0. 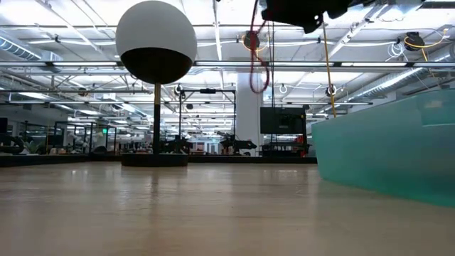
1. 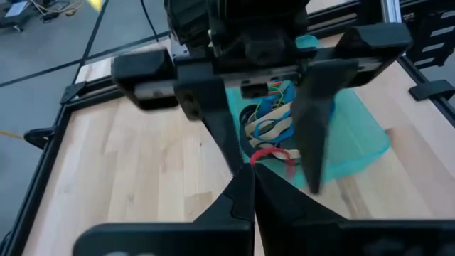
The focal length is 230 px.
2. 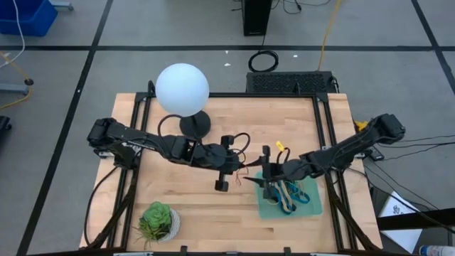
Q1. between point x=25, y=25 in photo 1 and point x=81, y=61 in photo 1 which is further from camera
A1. point x=25, y=25 in photo 1

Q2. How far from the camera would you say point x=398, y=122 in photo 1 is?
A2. 35 cm

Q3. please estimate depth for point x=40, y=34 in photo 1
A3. 303 cm

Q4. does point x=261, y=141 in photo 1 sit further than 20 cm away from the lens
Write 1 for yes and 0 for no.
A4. 1

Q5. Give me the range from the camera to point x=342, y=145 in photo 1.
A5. 36 cm

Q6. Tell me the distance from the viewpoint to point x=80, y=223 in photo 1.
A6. 40 cm

